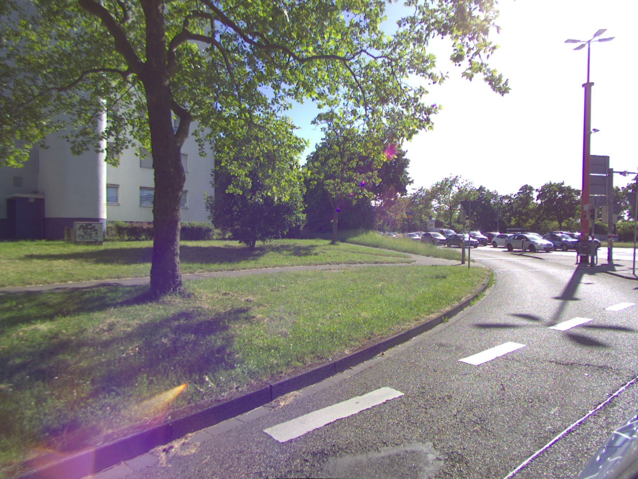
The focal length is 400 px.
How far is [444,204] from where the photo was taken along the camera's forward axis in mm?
72367

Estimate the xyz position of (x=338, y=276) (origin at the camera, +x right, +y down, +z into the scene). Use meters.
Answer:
(0.62, 1.13, 12.74)

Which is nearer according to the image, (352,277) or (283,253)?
(352,277)

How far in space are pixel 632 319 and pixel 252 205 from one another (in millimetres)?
14601

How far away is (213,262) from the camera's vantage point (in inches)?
628

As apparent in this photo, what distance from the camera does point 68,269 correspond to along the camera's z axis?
38.9 feet

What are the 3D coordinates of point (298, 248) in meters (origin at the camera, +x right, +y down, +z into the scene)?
(-1.16, 0.49, 22.29)

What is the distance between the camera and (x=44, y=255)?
45.4 ft

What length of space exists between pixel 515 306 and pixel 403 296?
8.05 ft

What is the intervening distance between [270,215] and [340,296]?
1186 centimetres

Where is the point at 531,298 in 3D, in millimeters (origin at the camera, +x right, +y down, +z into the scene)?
(5181, 1383, 9813)

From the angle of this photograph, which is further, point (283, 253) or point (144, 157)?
point (144, 157)

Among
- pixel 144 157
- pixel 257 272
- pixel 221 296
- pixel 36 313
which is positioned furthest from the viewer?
pixel 144 157

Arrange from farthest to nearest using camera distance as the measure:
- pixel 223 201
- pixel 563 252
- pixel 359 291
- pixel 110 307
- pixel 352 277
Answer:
pixel 563 252, pixel 223 201, pixel 352 277, pixel 359 291, pixel 110 307

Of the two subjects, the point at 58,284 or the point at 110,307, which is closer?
the point at 110,307

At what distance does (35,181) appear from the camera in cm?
2349

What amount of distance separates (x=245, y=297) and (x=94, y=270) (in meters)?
6.73

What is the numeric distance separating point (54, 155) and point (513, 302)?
22.8m

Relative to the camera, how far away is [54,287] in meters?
9.68

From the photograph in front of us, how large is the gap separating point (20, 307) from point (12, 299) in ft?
2.98

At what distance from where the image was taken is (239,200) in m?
21.7

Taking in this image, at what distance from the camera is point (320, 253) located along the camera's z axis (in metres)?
21.4

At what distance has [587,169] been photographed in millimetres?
23267
